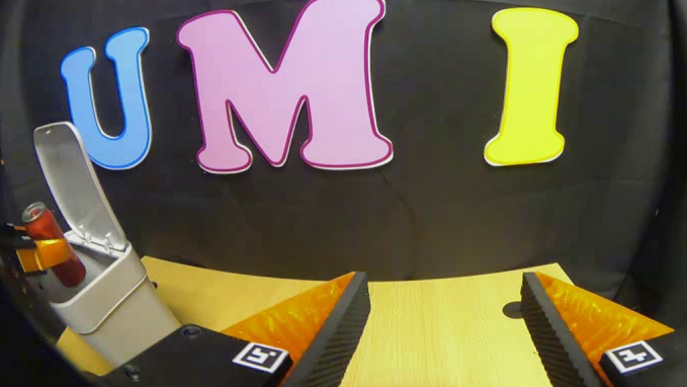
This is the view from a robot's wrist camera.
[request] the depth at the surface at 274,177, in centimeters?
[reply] 57.5 centimeters
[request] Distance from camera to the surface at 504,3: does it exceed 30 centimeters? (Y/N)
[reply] Y
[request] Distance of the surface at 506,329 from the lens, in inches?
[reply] 19.9 inches
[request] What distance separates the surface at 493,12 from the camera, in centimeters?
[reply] 39.1 centimeters
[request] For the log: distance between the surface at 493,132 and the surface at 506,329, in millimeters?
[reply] 423 millimeters
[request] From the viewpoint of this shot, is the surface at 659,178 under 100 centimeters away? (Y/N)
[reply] Y
